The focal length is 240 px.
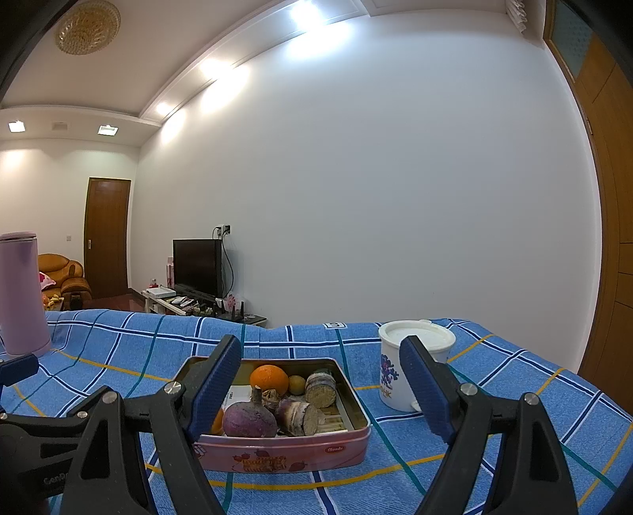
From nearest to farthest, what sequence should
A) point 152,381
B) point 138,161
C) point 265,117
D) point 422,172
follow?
point 152,381 < point 422,172 < point 265,117 < point 138,161

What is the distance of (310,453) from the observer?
163 millimetres

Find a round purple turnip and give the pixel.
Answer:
(249,418)

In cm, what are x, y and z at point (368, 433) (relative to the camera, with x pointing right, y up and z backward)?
(4.3, -13.9, -17.4)

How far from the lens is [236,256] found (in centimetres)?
178.5

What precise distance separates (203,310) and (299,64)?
2034 millimetres

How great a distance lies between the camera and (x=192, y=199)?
6.930 feet

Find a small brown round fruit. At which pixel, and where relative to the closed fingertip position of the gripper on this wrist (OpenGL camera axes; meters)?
(297, 384), offset (-0.029, -0.105, -0.159)

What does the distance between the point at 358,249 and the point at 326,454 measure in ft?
3.900

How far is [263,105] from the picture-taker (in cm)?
158.6

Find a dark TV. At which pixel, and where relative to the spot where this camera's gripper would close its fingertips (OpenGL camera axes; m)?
(197,267), offset (-1.008, 0.085, -1.715)

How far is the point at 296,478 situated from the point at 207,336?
0.262m

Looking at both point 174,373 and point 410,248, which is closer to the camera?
point 174,373

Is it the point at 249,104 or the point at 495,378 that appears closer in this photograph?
the point at 495,378

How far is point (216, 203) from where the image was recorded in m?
1.904

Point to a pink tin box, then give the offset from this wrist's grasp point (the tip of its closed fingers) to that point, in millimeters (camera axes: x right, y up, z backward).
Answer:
(284, 452), offset (-29, -110, -29)

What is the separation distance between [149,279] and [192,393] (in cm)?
361.5

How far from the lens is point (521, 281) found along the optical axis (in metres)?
0.862

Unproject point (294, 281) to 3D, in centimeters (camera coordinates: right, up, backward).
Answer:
(-15.1, -5.0, -152.7)

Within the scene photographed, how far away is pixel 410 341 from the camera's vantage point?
0.104m

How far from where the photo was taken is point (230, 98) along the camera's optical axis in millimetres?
1808
